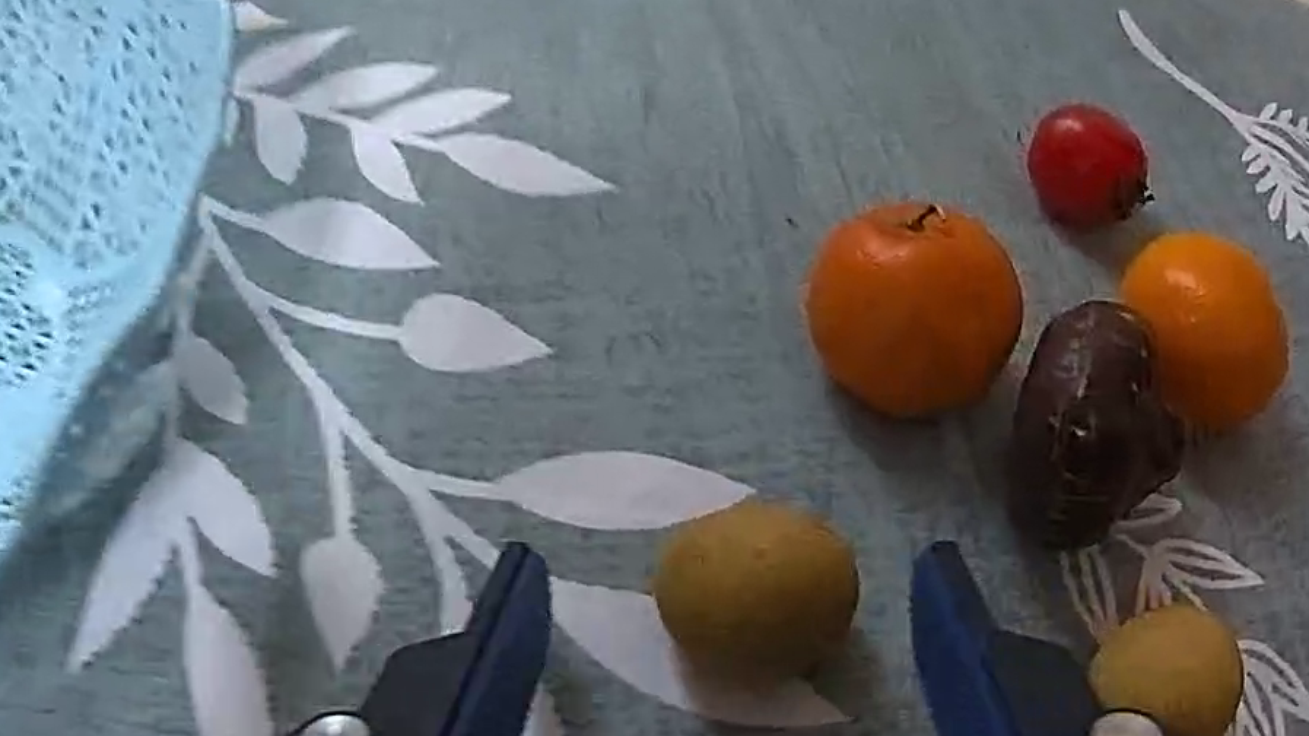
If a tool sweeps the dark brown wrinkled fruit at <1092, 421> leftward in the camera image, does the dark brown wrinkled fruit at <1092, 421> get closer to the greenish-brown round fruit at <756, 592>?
yes
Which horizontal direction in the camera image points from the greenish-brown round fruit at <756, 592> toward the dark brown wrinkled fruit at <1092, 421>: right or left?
right
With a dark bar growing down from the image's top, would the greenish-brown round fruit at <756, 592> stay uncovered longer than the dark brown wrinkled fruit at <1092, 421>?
yes
